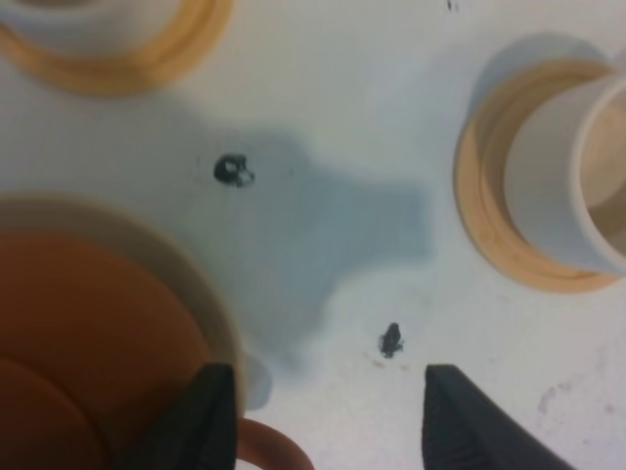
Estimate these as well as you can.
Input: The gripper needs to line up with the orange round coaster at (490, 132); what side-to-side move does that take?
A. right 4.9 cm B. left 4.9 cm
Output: A
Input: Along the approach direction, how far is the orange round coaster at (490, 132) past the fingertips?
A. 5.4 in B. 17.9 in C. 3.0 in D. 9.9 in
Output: C
